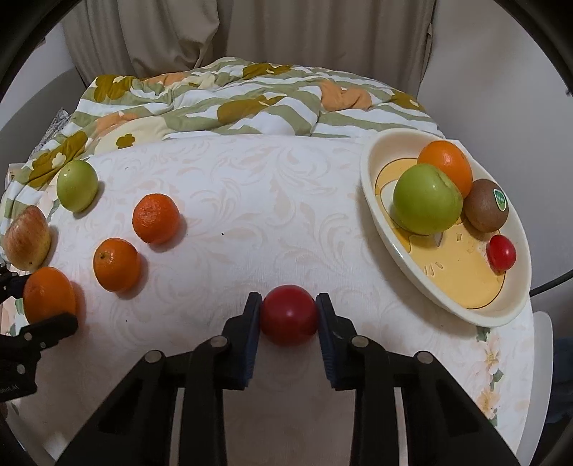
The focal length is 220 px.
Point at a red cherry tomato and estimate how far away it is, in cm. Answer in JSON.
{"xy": [289, 314], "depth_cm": 10.1}
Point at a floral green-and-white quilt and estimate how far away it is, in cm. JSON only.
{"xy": [222, 104], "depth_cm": 54.0}
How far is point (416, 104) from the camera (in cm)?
70.5
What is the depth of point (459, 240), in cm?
15.0
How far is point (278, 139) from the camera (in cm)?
20.8
